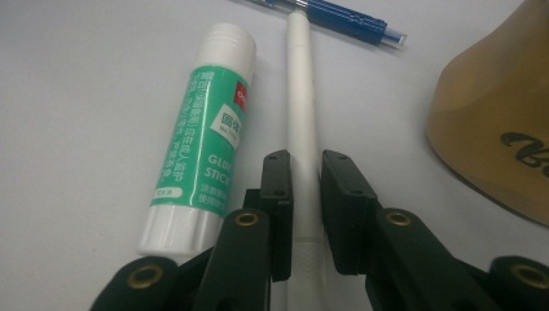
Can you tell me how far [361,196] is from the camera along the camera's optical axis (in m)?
0.069

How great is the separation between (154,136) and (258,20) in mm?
90

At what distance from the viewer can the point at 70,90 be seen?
13.8cm

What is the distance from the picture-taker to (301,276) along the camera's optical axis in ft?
0.254

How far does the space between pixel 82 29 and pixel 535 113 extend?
0.682ft

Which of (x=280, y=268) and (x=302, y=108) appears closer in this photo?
(x=280, y=268)

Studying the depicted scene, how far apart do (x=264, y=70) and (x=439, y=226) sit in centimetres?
10.4

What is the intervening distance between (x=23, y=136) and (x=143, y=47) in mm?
70

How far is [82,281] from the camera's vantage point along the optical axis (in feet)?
0.321

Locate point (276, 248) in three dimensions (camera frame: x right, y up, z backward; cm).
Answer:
(0.0, -2.3, -7.0)

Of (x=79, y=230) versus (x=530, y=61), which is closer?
(x=530, y=61)

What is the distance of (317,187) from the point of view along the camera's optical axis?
0.091m

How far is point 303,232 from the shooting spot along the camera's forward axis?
0.082 m

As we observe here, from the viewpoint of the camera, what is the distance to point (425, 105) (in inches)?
5.20

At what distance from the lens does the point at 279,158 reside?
89 millimetres

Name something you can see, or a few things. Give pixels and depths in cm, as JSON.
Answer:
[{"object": "slim white pen", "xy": [304, 97], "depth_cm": 11.0}]

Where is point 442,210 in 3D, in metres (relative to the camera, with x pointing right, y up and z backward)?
(0.065, -0.021, -0.109)

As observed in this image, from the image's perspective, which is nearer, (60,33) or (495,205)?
(495,205)
